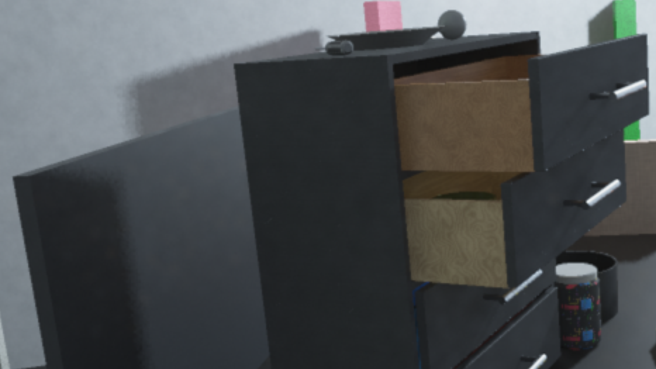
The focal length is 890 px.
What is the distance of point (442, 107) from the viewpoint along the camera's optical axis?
96.2 centimetres

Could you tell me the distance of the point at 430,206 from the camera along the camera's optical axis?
1.00m

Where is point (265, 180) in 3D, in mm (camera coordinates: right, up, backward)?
(-75, 4, -1100)

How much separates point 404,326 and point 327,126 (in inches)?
9.76

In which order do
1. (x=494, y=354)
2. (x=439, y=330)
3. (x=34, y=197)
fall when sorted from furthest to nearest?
1. (x=494, y=354)
2. (x=439, y=330)
3. (x=34, y=197)

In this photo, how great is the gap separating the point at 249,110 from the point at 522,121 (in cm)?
34.6

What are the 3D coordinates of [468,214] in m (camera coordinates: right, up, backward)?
(0.154, -0.033, -0.971)

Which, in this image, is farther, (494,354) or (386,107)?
(494,354)

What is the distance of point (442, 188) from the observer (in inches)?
50.05

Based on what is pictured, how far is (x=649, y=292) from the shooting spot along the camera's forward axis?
1.69 meters

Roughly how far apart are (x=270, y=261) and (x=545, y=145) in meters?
0.39

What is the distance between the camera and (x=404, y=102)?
987mm

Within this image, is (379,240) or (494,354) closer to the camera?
(379,240)

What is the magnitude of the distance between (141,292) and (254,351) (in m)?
0.40

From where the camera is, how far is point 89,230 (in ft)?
3.52

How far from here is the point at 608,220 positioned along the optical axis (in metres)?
2.13

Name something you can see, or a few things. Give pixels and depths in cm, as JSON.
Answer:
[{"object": "plate", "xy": [389, 38], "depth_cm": 113.6}, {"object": "ball", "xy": [453, 24], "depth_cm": 125.0}, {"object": "jar", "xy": [577, 306], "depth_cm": 143.5}]

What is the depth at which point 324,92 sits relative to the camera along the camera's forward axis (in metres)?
1.02
